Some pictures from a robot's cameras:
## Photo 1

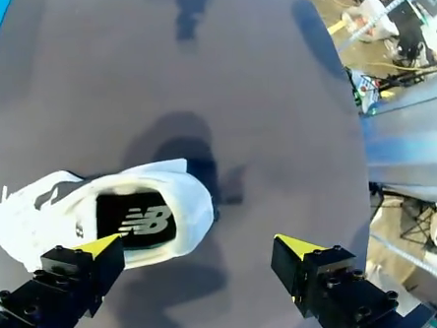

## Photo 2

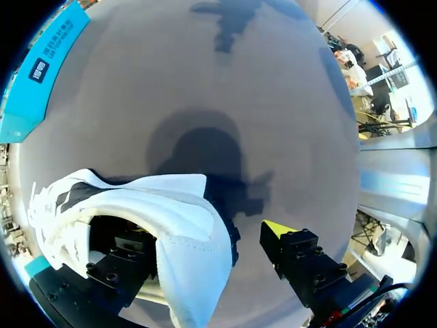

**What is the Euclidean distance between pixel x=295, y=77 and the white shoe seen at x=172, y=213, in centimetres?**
They're about 22.0 cm apart.

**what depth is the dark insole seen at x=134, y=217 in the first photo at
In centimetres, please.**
About 18.9 cm from the camera.

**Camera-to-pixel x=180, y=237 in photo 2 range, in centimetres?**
5.5 cm from the camera.

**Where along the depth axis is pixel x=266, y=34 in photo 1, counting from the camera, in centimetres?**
Its depth is about 26.0 cm.

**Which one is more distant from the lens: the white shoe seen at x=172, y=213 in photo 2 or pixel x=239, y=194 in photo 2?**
That would be pixel x=239, y=194 in photo 2.

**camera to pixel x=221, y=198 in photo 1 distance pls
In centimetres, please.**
About 24.2 cm.

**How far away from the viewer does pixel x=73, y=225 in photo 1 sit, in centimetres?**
Close to 12.9 cm.

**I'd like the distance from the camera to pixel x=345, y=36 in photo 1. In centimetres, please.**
Estimated at 122.2 cm.

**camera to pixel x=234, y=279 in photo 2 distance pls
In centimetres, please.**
Its depth is about 15.6 cm.

